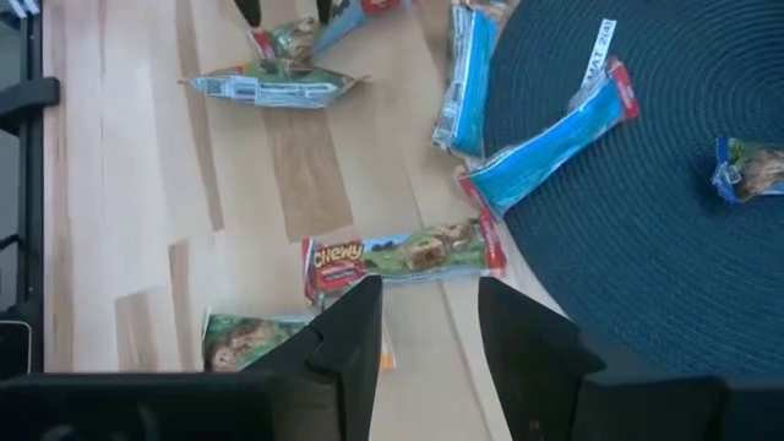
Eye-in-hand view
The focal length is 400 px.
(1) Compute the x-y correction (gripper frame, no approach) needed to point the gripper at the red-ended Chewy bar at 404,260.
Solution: To center the red-ended Chewy bar at 404,260 on the tool axis, the gripper moves 0.4cm to the left and 4.7cm down.
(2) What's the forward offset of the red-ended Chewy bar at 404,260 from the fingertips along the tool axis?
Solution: The approach depth from the fingertips to the red-ended Chewy bar at 404,260 is about 11.6cm.
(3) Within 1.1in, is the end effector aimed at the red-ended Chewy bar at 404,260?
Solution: No
